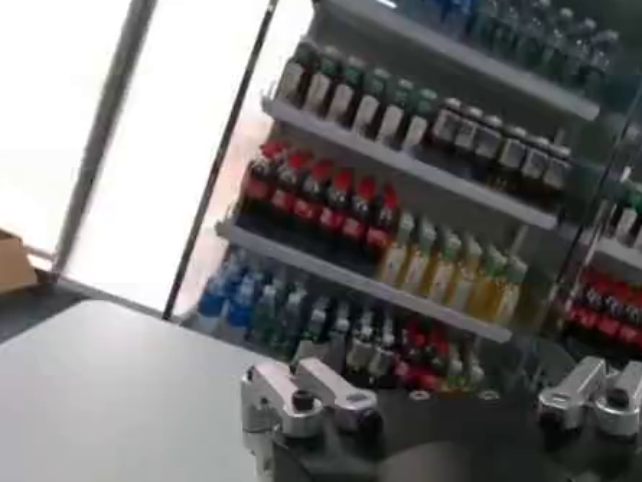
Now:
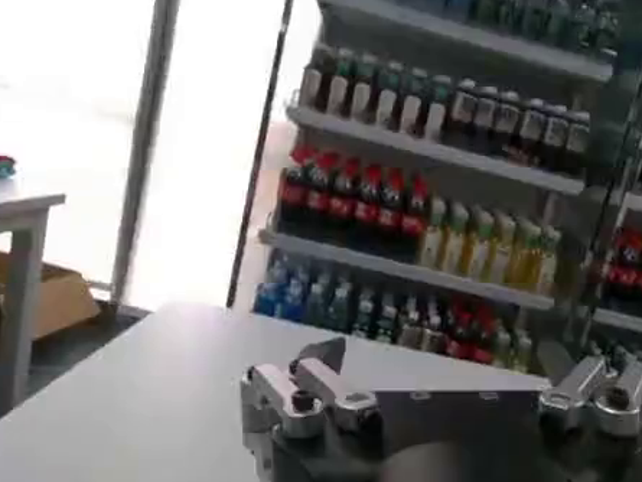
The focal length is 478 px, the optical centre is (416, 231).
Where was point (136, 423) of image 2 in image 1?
out of view
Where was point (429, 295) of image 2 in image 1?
[385, 312]
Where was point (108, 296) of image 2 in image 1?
[49, 266]
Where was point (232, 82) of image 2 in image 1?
[214, 63]
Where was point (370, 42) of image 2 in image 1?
[359, 44]
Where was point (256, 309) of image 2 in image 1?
[200, 305]
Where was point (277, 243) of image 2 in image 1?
[234, 237]
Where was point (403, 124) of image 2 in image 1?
[381, 134]
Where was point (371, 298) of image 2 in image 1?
[325, 307]
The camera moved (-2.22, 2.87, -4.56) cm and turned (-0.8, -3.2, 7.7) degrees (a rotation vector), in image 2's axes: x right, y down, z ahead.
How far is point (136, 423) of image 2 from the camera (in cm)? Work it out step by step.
In image 1: out of view, so can't triangulate
Depth by eye ~ 37.5 cm
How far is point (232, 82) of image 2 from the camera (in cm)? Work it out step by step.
In image 1: (214, 63)
Lens distortion: small
Without the rotation = (214, 63) rotated by (0.8, 3.2, -7.7) degrees = (223, 86)
Parallax in x = 223 - 232 = -9 px, too small to triangulate
Depth by eye ~ 190.1 cm
